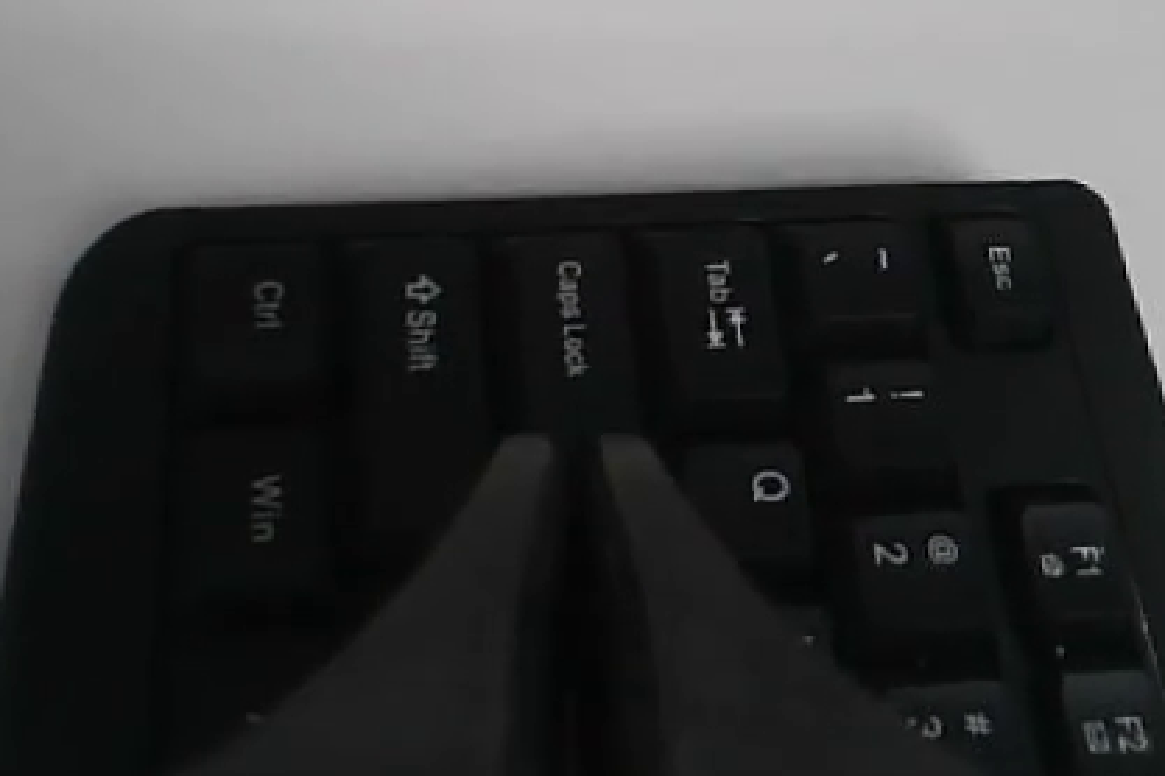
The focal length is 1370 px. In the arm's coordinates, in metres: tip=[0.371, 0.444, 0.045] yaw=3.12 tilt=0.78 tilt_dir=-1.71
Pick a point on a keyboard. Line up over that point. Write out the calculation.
Keyboard: at (898, 389)
Spot straight below the gripper: (508, 676)
Offset right in the image ≈ 0.046 m
Offset up in the image ≈ 0.033 m
Image right, in the arm's axes = (cos(yaw), sin(yaw)) = (cos(3.12), sin(3.12)) = (-1.000, 0.022)
Image up, in the arm's axes = (-sin(yaw), cos(yaw)) = (-0.022, -1.000)
Move = offset right × image right + offset up × image up = 0.046 × (-1.000, 0.022) + 0.033 × (-0.022, -1.000) = (-0.047, -0.032) m
New position = tip + move = (0.371, 0.444) + (-0.047, -0.032) = (0.324, 0.412) m
Length of the move = √((-0.047)² + (-0.032)²) = 0.057 m
Lined up before moving (within 0.02 m)? 0.057 ≥ 0.02, so no
